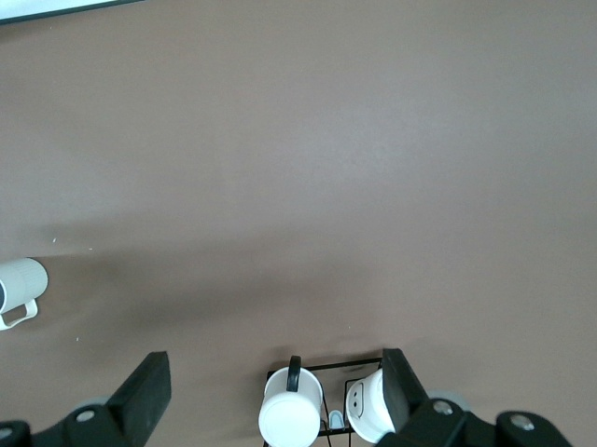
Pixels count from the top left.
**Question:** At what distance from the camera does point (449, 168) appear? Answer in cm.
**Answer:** 59.4 cm

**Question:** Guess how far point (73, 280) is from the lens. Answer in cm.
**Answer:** 63.6 cm

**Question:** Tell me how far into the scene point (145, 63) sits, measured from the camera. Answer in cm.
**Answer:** 58.9 cm

